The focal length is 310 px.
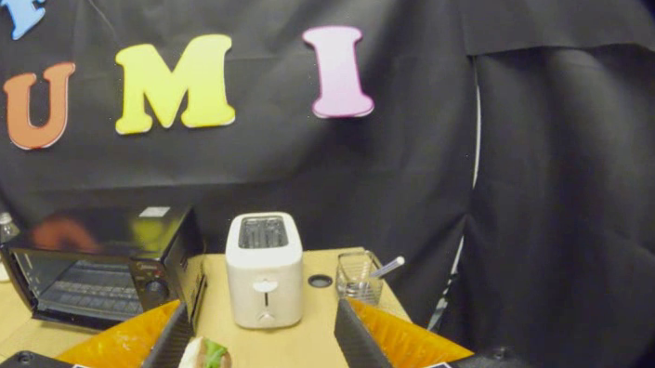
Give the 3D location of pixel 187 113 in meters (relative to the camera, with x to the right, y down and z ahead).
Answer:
(-0.373, -0.222, 0.731)

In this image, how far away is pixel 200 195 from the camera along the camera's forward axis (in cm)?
78.3

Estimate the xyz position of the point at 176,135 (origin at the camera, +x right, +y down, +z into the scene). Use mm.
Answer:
(-408, -156, 735)

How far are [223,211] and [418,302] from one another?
791 millimetres

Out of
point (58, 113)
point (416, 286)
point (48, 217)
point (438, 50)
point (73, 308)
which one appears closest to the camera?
point (73, 308)

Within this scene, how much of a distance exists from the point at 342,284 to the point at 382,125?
0.51m

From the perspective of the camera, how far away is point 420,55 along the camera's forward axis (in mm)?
813

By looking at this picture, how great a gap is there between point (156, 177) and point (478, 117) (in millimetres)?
1017

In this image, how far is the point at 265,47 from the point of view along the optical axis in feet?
2.41

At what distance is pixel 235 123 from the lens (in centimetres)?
76.7

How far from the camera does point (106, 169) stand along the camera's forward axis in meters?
0.69

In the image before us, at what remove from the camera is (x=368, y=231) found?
35.54 inches

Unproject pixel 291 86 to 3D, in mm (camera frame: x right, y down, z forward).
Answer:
(-88, -298, 772)

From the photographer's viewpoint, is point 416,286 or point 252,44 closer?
point 252,44

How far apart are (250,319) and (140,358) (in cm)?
43.0

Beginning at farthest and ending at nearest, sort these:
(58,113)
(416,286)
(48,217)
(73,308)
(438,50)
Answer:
(416,286)
(438,50)
(58,113)
(48,217)
(73,308)

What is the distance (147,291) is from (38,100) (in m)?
0.80

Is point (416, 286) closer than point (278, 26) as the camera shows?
No

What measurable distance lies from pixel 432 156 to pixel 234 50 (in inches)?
26.36

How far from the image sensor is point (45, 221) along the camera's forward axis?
0.41m

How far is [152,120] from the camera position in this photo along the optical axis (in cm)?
71.1

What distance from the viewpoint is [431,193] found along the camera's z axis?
90.9 cm
